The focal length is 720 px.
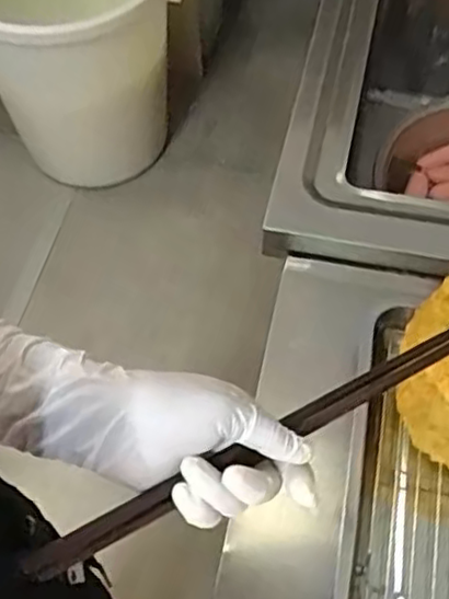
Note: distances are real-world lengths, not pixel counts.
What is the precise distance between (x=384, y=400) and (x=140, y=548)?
0.78m

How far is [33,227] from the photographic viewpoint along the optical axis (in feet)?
6.05

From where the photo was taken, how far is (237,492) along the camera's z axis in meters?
0.38

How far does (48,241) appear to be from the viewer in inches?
72.83

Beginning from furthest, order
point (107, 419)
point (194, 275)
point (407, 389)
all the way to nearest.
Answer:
point (194, 275) → point (407, 389) → point (107, 419)

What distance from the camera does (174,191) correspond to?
1.72m

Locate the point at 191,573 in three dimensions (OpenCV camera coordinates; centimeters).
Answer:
(-5.7, 47.0, 122.4)

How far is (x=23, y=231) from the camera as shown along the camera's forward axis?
6.078 ft

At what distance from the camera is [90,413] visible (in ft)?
1.19

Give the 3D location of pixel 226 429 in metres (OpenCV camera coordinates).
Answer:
(0.001, 0.067, 0.368)

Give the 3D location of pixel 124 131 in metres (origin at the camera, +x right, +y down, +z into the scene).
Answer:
(-0.237, -0.396, 1.734)

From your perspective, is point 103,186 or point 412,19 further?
point 103,186

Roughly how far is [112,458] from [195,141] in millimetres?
1416

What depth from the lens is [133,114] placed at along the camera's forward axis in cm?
171.8

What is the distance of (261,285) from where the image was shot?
5.541ft

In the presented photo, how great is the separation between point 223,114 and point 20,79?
1.536 ft

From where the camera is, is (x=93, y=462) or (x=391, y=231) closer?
(x=93, y=462)

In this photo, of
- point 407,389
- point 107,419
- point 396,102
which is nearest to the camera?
point 107,419

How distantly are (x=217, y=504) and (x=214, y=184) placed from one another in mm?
1368

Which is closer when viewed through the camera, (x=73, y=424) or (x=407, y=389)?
(x=73, y=424)

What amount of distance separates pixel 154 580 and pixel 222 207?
839 millimetres

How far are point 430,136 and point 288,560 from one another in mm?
766

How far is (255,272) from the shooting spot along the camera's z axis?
5.518ft
